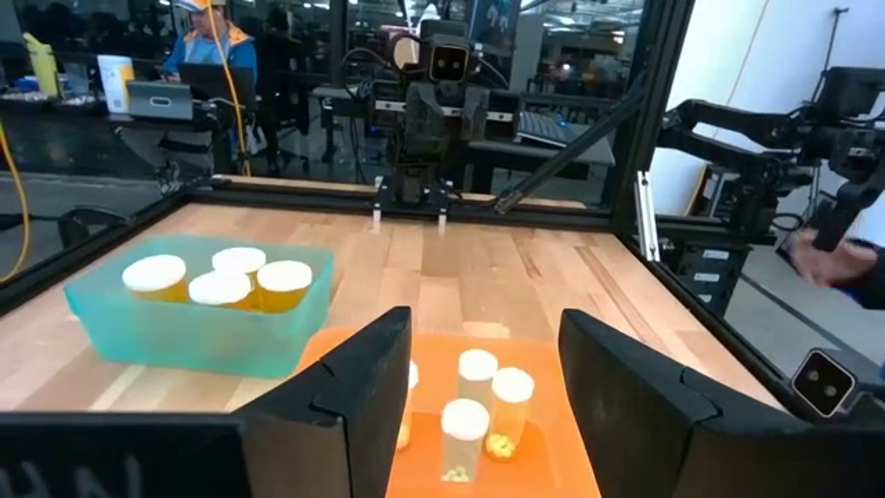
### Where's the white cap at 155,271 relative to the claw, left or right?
Left

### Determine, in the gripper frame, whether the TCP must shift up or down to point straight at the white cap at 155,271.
Down

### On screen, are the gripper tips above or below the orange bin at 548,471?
Above

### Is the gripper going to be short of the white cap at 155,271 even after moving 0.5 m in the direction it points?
No

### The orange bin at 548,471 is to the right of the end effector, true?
Yes

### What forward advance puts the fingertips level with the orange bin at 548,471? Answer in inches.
About 5.7 in

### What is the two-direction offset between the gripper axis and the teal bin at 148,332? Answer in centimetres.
Left 24.8 cm, then down 12.4 cm

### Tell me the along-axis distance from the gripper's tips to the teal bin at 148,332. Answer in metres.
About 0.213 m

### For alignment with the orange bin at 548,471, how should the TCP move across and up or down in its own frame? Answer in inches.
Right 2.4 in, then down 7.6 in

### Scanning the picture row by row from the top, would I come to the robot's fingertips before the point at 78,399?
Yes

